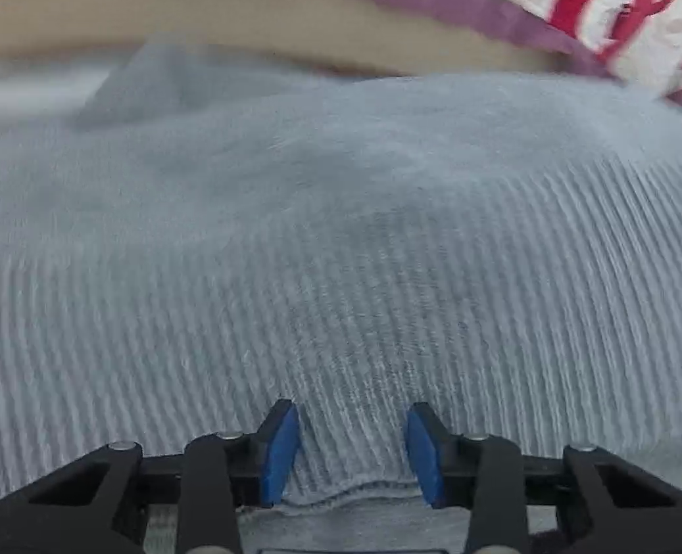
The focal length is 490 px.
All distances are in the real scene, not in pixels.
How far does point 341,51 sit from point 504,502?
38.7cm

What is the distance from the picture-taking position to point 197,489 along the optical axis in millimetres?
79

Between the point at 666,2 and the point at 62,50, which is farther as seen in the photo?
the point at 666,2

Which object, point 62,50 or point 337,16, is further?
point 337,16

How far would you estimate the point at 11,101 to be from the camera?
202 millimetres

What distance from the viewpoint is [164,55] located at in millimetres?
275

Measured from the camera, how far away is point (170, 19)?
12.12 inches

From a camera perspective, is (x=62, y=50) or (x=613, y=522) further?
(x=62, y=50)

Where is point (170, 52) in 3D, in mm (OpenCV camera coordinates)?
(-108, -144, 278)

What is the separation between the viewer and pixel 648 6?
0.470 metres

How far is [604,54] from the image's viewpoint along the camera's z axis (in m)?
0.518

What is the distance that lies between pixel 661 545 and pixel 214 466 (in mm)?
81

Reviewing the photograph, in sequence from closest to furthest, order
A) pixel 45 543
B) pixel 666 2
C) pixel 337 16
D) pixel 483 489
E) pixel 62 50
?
1. pixel 45 543
2. pixel 483 489
3. pixel 62 50
4. pixel 337 16
5. pixel 666 2

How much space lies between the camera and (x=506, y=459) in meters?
0.089

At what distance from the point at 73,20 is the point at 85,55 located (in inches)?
2.03

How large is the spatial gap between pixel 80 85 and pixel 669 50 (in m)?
0.716

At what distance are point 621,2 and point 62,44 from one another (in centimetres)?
55.4

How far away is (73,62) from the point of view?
23.8 centimetres

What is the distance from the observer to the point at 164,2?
29.8cm

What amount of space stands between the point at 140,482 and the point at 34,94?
0.735 ft

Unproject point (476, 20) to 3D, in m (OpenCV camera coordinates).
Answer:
(0.130, -0.254, 0.424)

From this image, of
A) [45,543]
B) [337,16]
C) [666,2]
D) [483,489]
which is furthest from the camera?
[666,2]

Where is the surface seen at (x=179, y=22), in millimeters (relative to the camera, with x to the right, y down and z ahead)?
(-116, -185, 309)
